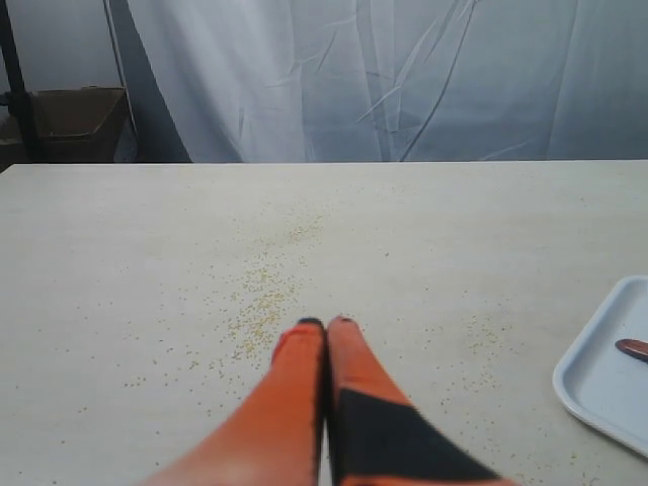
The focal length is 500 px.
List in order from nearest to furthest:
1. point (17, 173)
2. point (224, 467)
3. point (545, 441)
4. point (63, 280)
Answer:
point (224, 467) < point (545, 441) < point (63, 280) < point (17, 173)

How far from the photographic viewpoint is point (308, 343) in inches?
3.92

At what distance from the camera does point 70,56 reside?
3.101ft

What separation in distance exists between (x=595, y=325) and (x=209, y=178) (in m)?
0.468

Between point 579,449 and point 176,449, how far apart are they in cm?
24.8

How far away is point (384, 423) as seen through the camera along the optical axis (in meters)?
0.074

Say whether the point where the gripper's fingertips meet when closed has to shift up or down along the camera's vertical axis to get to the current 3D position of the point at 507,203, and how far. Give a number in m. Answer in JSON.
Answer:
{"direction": "up", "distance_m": 0.052}

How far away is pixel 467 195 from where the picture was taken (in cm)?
60.4

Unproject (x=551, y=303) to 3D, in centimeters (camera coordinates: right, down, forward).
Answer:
(19.5, 7.1, 42.8)

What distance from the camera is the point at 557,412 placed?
0.331 m

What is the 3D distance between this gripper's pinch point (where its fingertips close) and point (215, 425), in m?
0.241

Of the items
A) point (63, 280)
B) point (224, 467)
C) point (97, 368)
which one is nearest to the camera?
point (224, 467)

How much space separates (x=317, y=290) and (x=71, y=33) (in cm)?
77.8

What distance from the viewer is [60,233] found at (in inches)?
21.15

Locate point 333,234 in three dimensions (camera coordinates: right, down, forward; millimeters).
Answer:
(12, 15, 528)

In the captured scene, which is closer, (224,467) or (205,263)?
(224,467)

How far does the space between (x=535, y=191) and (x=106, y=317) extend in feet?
1.614

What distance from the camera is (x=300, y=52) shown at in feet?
2.501

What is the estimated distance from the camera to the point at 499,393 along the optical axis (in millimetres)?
345

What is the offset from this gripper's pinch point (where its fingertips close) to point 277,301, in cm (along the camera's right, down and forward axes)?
(-4.0, 3.9, 31.4)

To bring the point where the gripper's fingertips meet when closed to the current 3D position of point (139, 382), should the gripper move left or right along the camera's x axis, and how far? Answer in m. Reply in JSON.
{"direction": "left", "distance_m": 0.132}

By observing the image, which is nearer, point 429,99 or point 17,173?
point 17,173

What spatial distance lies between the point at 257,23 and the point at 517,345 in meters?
0.588

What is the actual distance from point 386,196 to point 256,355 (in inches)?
11.42

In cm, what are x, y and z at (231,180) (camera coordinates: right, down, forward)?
(-11.8, -5.2, 64.8)

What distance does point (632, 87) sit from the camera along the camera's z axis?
0.752 metres
